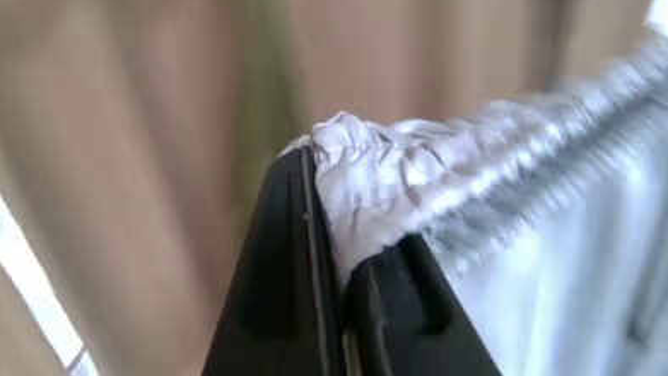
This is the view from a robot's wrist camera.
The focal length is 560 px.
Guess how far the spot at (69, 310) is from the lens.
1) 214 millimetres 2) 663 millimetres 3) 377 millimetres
2
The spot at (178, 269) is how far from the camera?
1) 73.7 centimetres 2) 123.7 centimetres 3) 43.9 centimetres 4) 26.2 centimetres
1
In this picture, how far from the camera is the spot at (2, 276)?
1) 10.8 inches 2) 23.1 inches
2
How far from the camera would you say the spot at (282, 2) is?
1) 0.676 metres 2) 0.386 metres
1
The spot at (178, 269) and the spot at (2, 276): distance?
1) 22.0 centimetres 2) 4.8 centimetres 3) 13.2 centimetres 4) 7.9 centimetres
1
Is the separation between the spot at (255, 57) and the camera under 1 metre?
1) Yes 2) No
1
